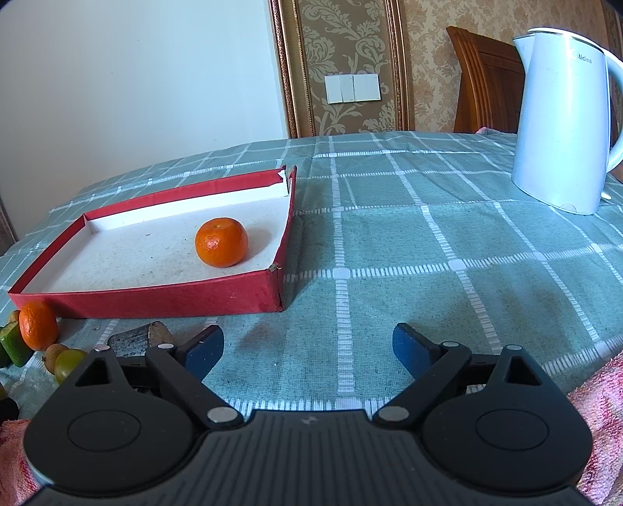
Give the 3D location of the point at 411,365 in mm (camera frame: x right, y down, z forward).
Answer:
(43, 45, 112)

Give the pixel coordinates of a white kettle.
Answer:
(565, 116)

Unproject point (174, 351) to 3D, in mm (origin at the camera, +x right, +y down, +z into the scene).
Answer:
(-47, 32, 92)

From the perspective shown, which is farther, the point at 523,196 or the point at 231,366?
the point at 523,196

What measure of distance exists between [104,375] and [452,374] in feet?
0.349

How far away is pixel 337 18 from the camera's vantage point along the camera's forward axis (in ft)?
2.071

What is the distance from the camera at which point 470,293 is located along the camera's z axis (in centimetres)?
17.7

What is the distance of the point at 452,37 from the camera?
719 millimetres

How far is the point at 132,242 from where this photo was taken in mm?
295

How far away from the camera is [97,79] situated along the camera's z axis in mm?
614

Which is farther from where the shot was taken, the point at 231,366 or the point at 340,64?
the point at 340,64

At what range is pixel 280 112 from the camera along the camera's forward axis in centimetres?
83.7

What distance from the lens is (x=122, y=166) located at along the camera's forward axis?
2.624ft

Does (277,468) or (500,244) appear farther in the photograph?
(500,244)

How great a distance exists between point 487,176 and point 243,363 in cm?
38.3

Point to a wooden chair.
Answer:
(483,81)

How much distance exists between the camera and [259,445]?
47 millimetres

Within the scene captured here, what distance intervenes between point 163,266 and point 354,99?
0.775 metres

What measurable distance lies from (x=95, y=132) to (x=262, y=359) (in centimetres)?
100.3
